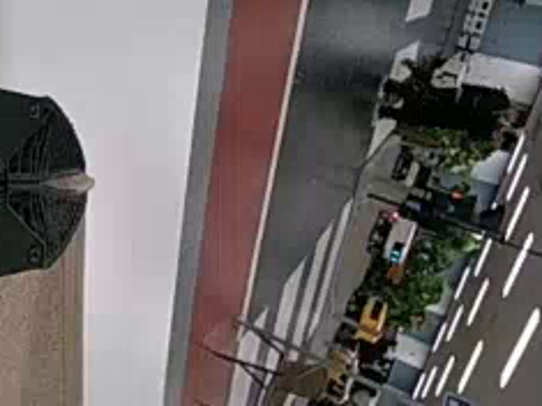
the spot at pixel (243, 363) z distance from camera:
13 ft.
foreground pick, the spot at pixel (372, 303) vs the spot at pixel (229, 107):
The spot at pixel (229, 107).
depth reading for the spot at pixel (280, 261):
15 ft.
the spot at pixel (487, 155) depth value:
30 ft.
